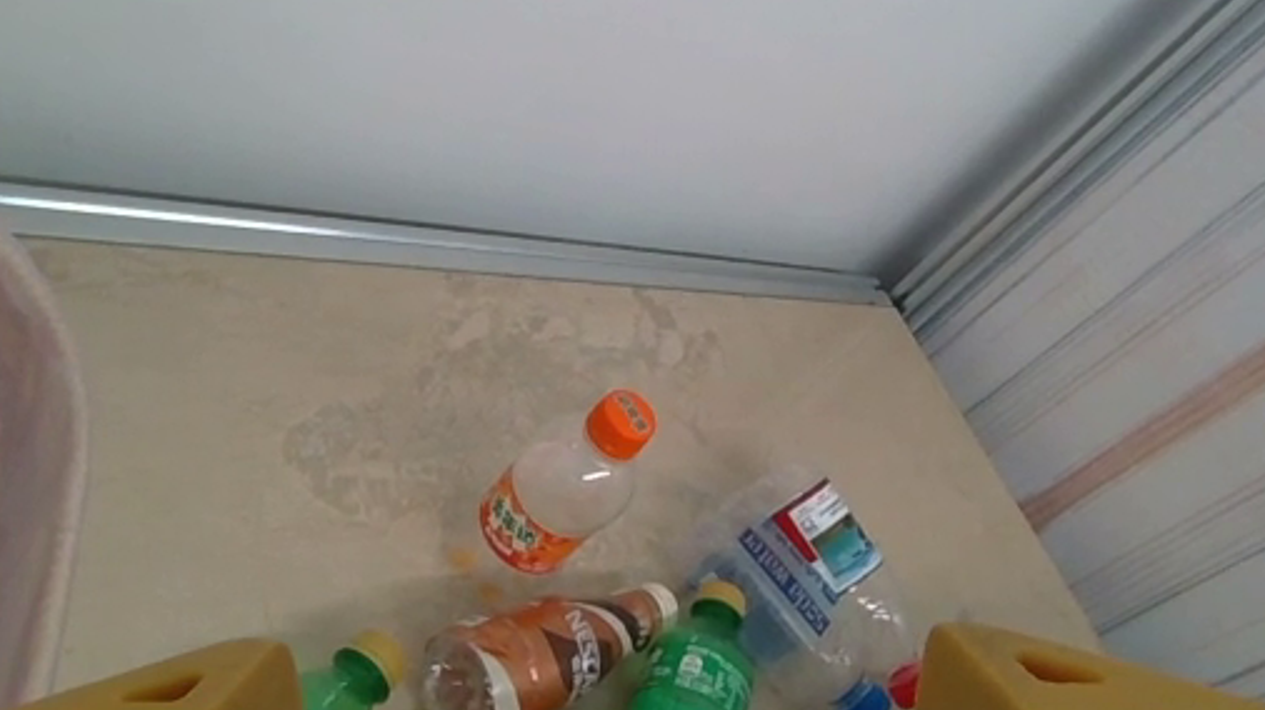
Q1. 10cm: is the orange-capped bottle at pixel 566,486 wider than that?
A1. Nope.

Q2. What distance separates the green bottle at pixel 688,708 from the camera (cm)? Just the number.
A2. 50.8

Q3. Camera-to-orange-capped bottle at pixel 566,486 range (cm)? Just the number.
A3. 48.5

